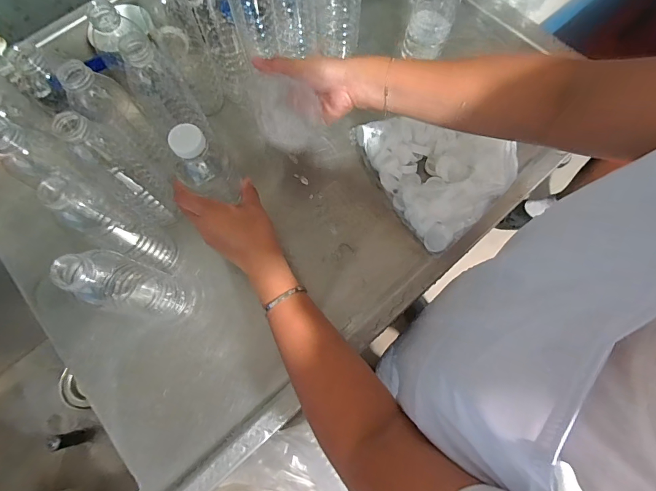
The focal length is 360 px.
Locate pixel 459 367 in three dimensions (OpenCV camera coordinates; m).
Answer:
(0.090, 0.083, 0.248)

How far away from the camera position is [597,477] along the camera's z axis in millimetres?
156

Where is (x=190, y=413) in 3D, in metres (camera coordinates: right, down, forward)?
(-0.172, 0.209, 0.451)

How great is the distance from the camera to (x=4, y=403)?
785mm

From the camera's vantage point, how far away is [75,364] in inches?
18.30

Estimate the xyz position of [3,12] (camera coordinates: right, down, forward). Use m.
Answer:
(-0.490, -0.352, 0.546)

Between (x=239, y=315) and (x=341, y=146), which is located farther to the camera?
(x=341, y=146)

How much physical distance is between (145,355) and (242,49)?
1.483ft

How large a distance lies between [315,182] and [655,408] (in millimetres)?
457

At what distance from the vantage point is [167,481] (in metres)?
0.43

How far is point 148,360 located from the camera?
469 millimetres

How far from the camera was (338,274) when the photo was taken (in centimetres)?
51.0

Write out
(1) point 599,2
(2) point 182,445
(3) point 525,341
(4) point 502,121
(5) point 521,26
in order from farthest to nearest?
(1) point 599,2 → (5) point 521,26 → (2) point 182,445 → (4) point 502,121 → (3) point 525,341

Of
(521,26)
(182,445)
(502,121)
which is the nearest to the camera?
(502,121)

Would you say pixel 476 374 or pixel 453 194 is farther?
pixel 453 194

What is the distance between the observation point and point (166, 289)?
1.632 ft

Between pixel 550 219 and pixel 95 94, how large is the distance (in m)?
0.46

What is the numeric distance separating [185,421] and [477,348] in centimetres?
37.4

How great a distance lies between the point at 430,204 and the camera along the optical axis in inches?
19.44

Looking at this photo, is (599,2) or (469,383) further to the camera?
(599,2)

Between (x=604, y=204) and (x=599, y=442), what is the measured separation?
16.5 cm

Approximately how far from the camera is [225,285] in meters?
0.51

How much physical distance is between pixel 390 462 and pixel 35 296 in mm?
534
